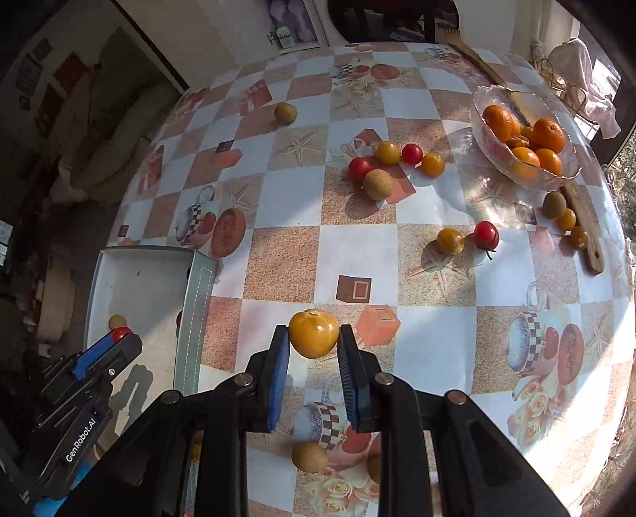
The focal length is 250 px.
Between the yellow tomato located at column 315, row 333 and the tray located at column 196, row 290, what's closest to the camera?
The yellow tomato.
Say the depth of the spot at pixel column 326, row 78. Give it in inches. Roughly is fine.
11 inches.
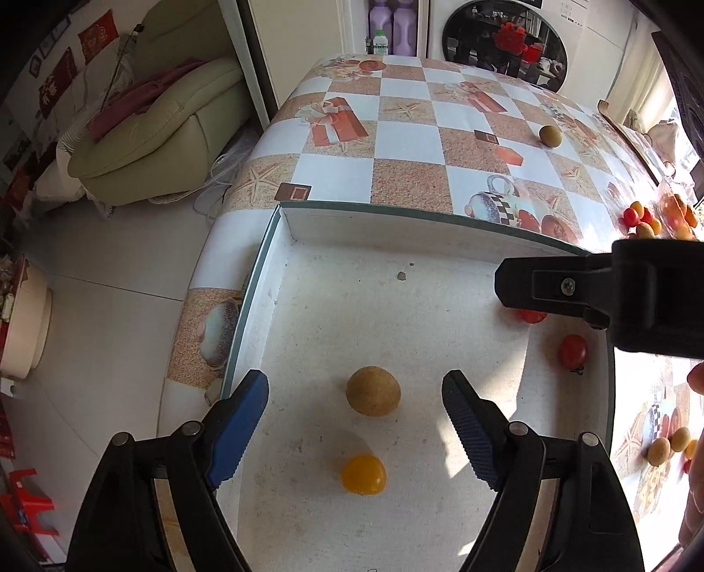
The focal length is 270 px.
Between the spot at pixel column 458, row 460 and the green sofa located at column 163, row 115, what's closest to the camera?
The spot at pixel column 458, row 460.
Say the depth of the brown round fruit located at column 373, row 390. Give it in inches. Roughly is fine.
5 inches.
